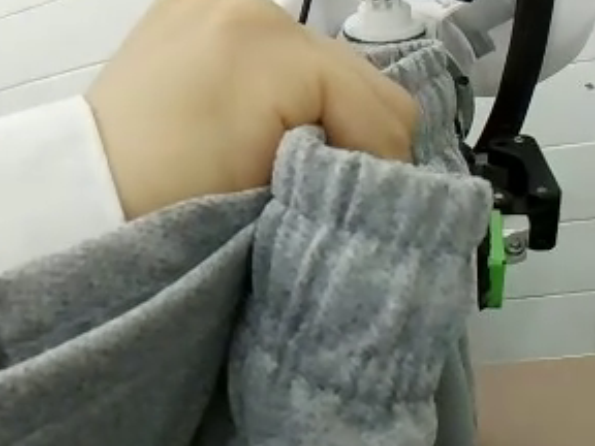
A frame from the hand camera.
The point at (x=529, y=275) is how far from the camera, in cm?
180.3 cm.
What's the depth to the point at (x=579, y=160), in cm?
166.9 cm.
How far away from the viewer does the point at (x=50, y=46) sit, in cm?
185.3 cm.
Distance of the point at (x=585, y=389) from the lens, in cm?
76.8 cm.
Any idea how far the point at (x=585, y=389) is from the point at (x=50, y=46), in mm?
1588 mm.
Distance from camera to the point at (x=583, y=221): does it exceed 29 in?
Yep.
